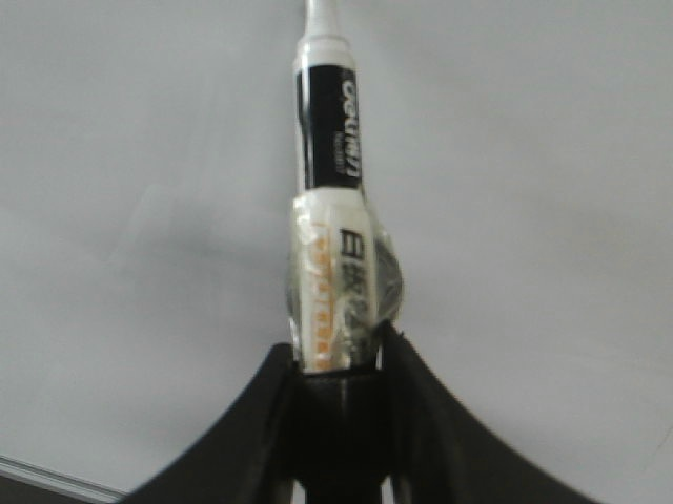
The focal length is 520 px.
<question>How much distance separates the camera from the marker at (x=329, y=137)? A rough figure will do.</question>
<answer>117 millimeters</answer>
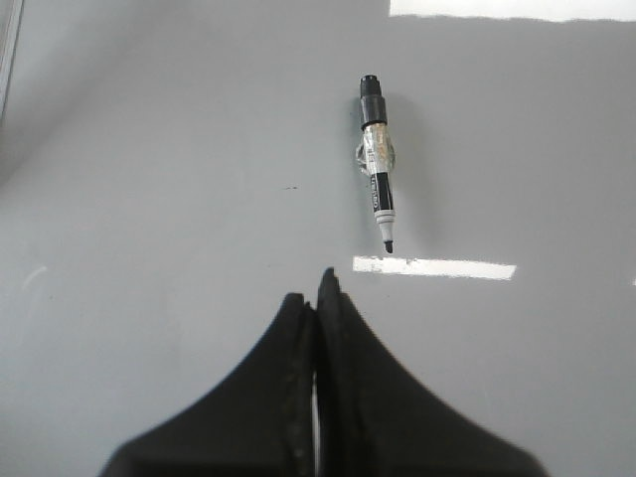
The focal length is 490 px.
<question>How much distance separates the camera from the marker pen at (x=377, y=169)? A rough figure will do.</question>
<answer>352 millimeters</answer>
